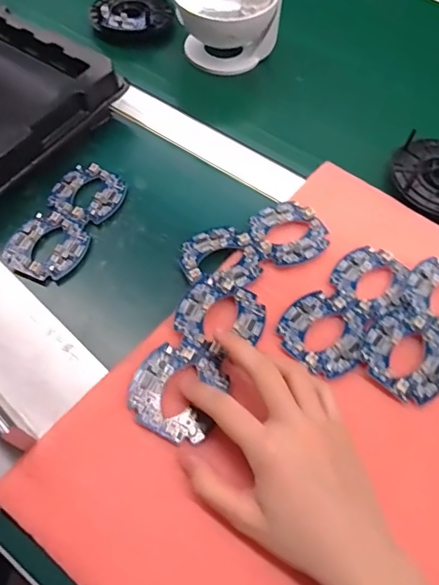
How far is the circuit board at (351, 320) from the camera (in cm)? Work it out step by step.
Edge pixels: (386, 252), (301, 363)
Real size ≈ 11.1 cm
Apparent size = √((386 − 301)² + (363 − 252)²) = 140 px
Focal length ≈ 460 px
Depth = focal length × real size ÷ apparent size = 460 × 11.1 ÷ 140 = 36.5 cm
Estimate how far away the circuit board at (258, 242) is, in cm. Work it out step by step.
Edge pixels: (183, 273), (321, 222)
Real size ≈ 12.5 cm
Apparent size = √((321 − 183)² + (273 − 222)²) = 147 px
Depth = focal length × real size ÷ apparent size = 460 × 12.5 ÷ 147 = 39.1 cm
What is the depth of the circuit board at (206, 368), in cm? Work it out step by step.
Edge pixels: (236, 287), (155, 434)
Real size ≈ 12.3 cm
Apparent size = √((236 − 155)² + (434 − 287)²) = 168 px
Depth = focal length × real size ÷ apparent size = 460 × 12.3 ÷ 168 = 33.7 cm
